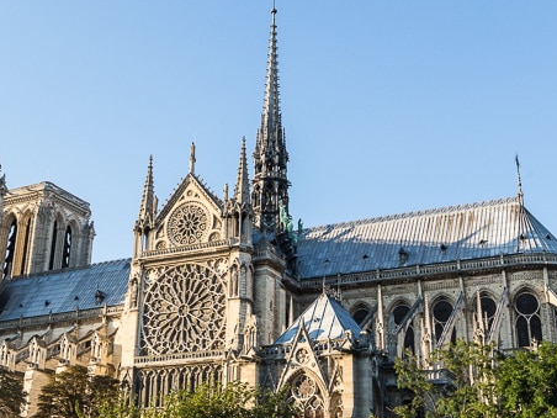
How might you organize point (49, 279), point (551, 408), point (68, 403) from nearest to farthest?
point (551, 408), point (68, 403), point (49, 279)

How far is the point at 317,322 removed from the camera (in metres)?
48.1

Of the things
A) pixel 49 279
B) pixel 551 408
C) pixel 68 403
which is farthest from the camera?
pixel 49 279

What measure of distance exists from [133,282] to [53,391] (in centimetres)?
910

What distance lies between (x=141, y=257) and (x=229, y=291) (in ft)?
23.7

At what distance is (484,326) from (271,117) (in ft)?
86.3

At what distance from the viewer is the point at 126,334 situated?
56717mm

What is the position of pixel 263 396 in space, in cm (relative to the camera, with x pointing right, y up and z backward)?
(-65, -788, -4065)

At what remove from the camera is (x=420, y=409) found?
4610cm

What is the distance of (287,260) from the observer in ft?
210

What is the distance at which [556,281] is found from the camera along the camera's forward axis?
184 ft

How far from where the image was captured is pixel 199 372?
53.1 m

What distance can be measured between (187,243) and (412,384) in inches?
819

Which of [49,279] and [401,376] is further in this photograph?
[49,279]

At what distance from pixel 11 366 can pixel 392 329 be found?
79.8ft

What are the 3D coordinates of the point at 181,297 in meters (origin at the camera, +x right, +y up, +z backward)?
(-5.63, -5.17, -56.11)

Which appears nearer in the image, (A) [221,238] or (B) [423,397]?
(B) [423,397]

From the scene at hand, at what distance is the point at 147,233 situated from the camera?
5935 cm

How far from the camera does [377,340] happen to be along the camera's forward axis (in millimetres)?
48690

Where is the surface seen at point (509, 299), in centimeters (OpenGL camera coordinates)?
(1328, -518, -5610)

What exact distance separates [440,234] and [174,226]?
17.1 metres

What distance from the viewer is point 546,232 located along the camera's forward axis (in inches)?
2345
